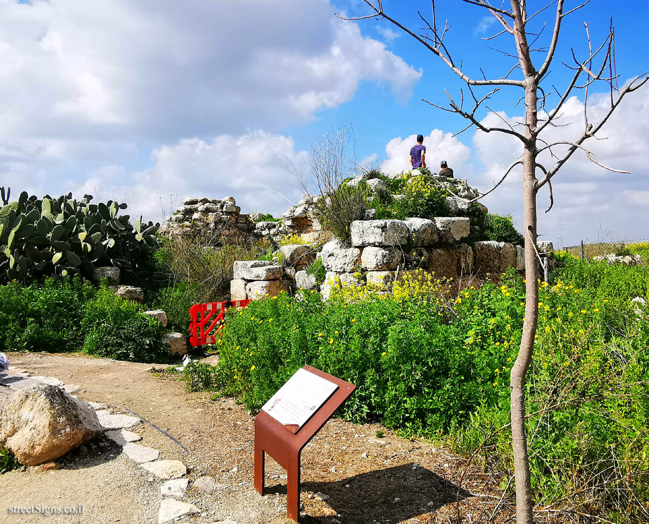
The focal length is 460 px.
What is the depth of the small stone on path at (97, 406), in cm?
488.9
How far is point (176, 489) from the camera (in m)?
3.369
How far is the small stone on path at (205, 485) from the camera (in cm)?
343.8
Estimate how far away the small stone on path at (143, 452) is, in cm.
387.1
